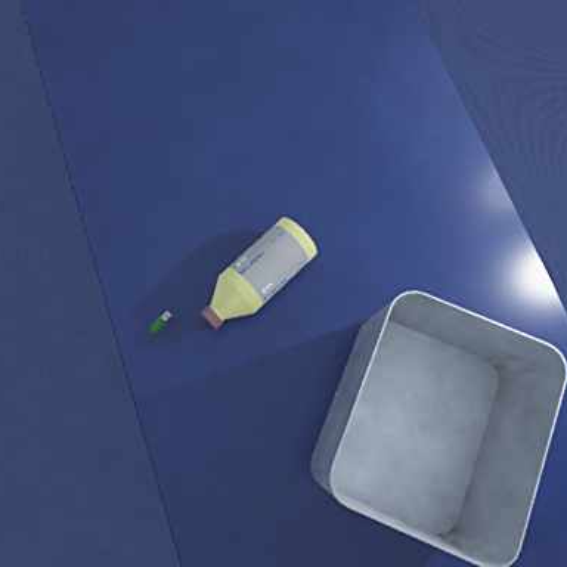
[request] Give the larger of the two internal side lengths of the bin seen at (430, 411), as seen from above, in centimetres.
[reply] 23.1
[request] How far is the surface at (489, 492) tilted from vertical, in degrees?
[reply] 0
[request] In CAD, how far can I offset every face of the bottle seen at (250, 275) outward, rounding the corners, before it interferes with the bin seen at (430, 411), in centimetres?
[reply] 10.9
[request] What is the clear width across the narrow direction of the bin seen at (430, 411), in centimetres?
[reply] 19.2
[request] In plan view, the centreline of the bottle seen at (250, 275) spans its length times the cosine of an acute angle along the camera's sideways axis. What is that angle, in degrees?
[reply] 45
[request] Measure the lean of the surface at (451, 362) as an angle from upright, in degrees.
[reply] 90
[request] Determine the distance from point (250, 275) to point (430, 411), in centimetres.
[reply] 29.4
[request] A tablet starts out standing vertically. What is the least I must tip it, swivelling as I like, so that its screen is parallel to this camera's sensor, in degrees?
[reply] 75
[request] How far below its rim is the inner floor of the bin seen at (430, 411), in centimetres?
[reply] 15.3
